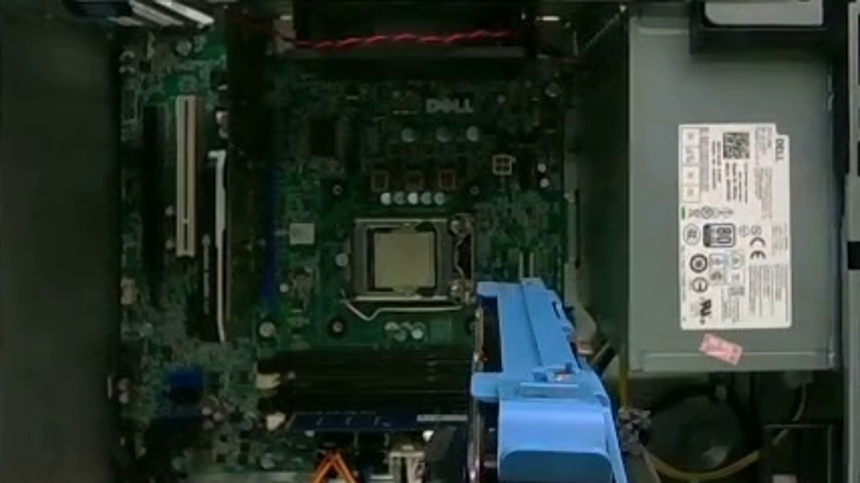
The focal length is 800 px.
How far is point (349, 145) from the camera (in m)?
0.438
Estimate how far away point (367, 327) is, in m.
0.437
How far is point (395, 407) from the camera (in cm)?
42.8
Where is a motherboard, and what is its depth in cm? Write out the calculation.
Location: (391, 224)
Edge pixels: (124, 242), (567, 245)
Span in pixels = sqrt((567 - 124)**2 + (245 - 242)**2) = 443 px
Real span ~ 24.2 cm
Distance from the camera = focal length * real span / span in pixels = 800 * 24.2 / 443 = 43.7 cm
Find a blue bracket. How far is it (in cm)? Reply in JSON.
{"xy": [540, 393], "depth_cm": 15.0}
